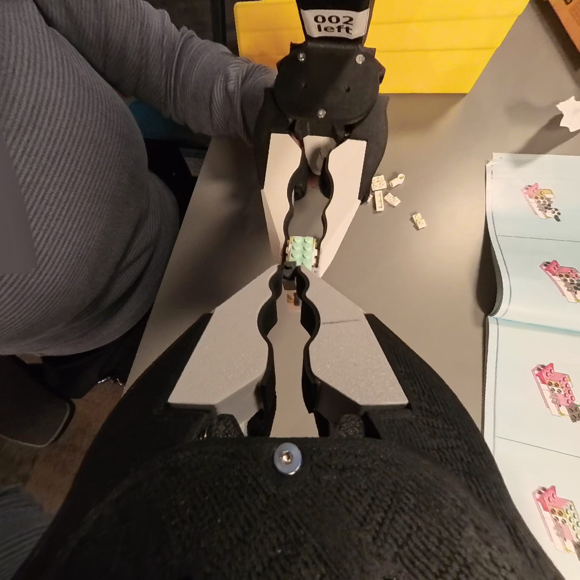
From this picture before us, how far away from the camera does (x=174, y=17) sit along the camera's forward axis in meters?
1.55

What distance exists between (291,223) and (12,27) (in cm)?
26.9

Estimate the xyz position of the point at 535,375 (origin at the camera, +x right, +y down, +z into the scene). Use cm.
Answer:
(21.3, 7.5, 21.2)

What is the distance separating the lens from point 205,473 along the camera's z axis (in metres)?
0.05

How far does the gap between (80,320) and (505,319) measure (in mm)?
460

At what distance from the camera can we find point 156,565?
0.04 meters

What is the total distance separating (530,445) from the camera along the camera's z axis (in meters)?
0.20

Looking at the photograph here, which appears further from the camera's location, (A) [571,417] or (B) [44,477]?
(B) [44,477]

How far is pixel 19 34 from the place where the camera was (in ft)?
0.62

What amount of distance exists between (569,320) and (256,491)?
0.29 m

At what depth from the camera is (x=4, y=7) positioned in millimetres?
185

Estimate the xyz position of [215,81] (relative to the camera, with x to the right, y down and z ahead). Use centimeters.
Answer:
(-8.6, -24.0, 28.0)

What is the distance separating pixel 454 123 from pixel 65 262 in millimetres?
448

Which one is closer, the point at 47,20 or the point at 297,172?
the point at 297,172

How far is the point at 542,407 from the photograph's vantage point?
206mm

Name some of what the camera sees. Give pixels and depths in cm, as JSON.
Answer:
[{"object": "model", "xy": [303, 252], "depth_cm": 17.3}]

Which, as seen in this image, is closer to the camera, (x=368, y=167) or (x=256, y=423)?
(x=368, y=167)

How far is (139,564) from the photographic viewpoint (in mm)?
38
